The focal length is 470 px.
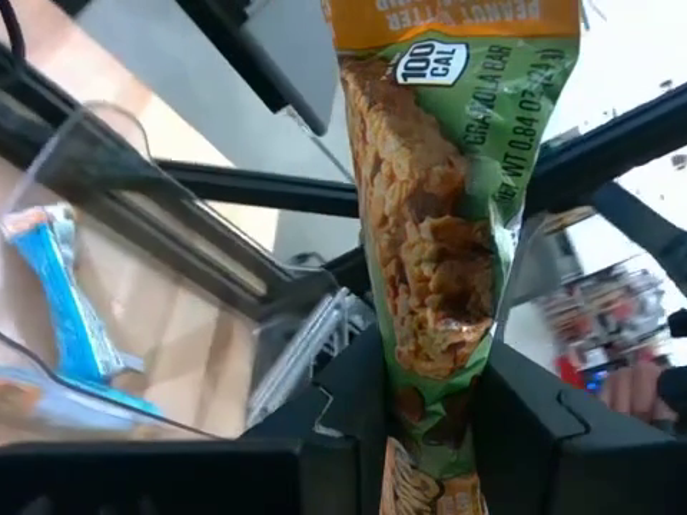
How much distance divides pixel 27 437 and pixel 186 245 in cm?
19.0

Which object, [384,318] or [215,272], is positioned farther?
[215,272]

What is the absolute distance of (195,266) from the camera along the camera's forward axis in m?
0.430

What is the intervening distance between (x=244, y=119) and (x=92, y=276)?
1.772 meters

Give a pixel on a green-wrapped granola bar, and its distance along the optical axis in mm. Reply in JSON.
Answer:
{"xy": [451, 215], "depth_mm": 69}

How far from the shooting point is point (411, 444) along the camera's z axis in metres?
0.085

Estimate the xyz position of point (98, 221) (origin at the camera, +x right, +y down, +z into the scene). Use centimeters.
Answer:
(-19.3, -2.9, 38.1)

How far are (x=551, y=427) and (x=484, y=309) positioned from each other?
0.069 ft

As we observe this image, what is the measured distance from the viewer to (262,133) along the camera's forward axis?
84.27 inches

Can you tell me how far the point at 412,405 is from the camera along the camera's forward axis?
81 mm

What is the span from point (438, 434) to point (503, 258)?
0.035m

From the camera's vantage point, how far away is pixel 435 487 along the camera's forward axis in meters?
0.087

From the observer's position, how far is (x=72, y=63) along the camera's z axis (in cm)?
41.3

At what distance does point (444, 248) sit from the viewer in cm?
7.1

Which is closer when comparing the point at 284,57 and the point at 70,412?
the point at 70,412

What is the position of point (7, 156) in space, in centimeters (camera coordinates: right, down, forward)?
(-23.2, -7.0, 34.0)

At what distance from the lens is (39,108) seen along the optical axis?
35.7cm

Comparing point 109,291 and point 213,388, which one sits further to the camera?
point 213,388
